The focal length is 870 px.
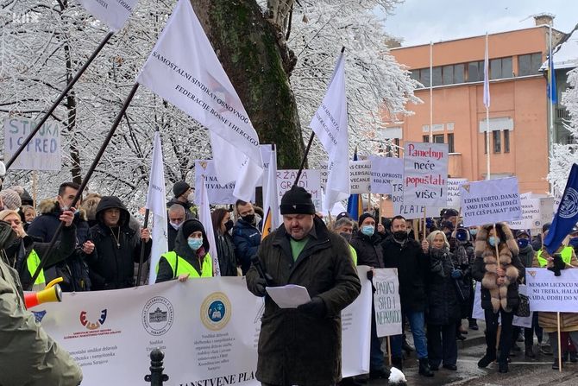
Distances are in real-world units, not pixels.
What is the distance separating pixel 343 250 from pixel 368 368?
3.89m

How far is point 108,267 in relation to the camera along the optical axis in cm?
851

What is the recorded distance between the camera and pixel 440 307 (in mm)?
11156

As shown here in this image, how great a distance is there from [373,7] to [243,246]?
13997mm

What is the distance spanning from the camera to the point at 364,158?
2080cm

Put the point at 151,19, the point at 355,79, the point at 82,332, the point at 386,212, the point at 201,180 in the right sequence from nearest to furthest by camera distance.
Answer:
the point at 82,332 → the point at 201,180 → the point at 151,19 → the point at 355,79 → the point at 386,212

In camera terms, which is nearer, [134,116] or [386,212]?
[134,116]

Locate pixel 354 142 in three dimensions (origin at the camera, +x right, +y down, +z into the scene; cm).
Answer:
(173, -133, 2275)

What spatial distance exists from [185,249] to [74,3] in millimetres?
10864

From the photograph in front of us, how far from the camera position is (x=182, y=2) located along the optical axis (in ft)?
24.9

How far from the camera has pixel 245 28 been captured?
12.0m

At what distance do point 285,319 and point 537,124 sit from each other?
53.0 meters

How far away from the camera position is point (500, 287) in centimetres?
1162

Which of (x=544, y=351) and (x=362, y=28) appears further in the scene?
(x=362, y=28)

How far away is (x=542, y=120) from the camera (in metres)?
56.6

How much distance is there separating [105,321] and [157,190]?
6.34 ft

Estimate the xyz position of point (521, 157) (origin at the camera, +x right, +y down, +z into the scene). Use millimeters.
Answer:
(15282, -2325, 57062)

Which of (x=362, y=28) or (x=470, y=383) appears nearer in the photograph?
(x=470, y=383)

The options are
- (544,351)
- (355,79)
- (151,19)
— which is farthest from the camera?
(355,79)

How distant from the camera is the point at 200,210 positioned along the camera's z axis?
9.55 m

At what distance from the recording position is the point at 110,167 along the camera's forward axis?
1841 centimetres

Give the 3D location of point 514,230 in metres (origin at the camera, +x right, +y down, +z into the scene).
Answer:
(4.41, 0.74, 16.97)

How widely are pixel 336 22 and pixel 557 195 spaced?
6.62m
